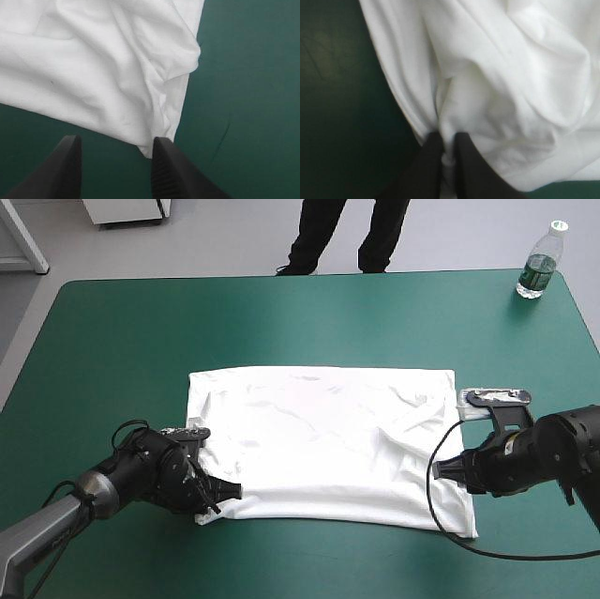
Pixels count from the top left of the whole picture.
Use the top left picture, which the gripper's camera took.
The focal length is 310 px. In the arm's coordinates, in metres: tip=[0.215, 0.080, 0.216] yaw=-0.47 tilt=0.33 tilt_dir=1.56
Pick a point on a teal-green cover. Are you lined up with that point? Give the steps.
Teal-green cover: pixel (255, 67)
Where the gripper would land: (137, 109)
Gap right in the picture ≈ 0.088 m
Gap up in the picture ≈ 0.035 m
Picture right, in the arm's axes = (cos(yaw), sin(yaw)) = (cos(-0.47), sin(-0.47)) = (0.892, -0.453)
Picture up, in the arm's axes = (-sin(yaw), cos(yaw)) = (0.453, 0.892)
Move = gap right × picture right + gap up × picture up = 0.088 × (0.892, -0.453) + 0.035 × (0.453, 0.892) = (0.094, -0.009) m
Goal = tip + move = (0.215, 0.080) + (0.094, -0.009) = (0.309, 0.071) m
Length of the move = √(0.094² + (-0.009)²) = 0.094 m
Lined up (within 0.02 m)? 0.094 ≥ 0.02, so no
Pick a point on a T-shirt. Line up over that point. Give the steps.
T-shirt: pixel (69, 35)
Where the gripper would land: (137, 109)
Gap right in the picture ≈ -0.057 m
Gap up in the picture ≈ 0.056 m
Picture right, in the arm's axes = (cos(yaw), sin(yaw)) = (cos(-0.47), sin(-0.47)) = (0.892, -0.453)
Picture up, in the arm's axes = (-sin(yaw), cos(yaw)) = (0.453, 0.892)
Move = gap right × picture right + gap up × picture up = -0.057 × (0.892, -0.453) + 0.056 × (0.453, 0.892) = (-0.025, 0.076) m
Goal = tip + move = (0.215, 0.080) + (-0.025, 0.076) = (0.190, 0.156) m
Length of the move = √((-0.025)² + 0.076²) = 0.080 m
Lined up already (within 0.02 m)? 0.080 ≥ 0.02, so no
